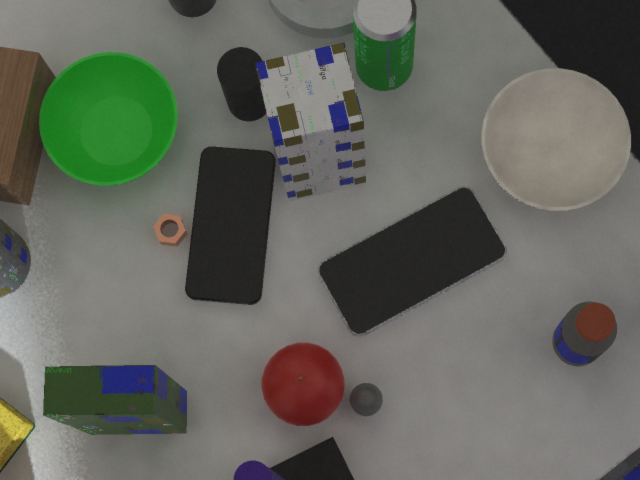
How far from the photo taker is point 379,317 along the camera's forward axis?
3.905 feet

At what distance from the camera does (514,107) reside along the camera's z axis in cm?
122.1

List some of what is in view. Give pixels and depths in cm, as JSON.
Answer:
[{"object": "bowl", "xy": [556, 139], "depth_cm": 122.4}, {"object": "cylinder", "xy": [241, 83], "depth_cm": 116.6}]

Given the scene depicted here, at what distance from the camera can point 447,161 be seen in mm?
1228

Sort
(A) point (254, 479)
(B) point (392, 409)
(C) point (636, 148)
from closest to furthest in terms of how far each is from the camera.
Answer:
(A) point (254, 479) → (B) point (392, 409) → (C) point (636, 148)

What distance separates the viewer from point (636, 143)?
193.0cm

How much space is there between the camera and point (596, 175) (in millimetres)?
1207

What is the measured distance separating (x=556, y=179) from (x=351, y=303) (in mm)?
216

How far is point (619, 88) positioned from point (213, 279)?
2.800 ft

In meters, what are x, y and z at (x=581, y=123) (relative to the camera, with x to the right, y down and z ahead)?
(0.236, -0.105, 1.225)

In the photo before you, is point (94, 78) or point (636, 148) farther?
point (636, 148)

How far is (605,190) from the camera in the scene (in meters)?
1.176

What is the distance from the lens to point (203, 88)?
1253 mm

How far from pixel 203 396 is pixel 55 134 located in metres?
0.272

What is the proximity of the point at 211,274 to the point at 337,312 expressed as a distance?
117 mm

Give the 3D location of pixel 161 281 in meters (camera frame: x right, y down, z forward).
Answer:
(-0.142, 0.037, 1.214)

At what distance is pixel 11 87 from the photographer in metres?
1.184

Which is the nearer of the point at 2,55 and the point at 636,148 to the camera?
the point at 2,55
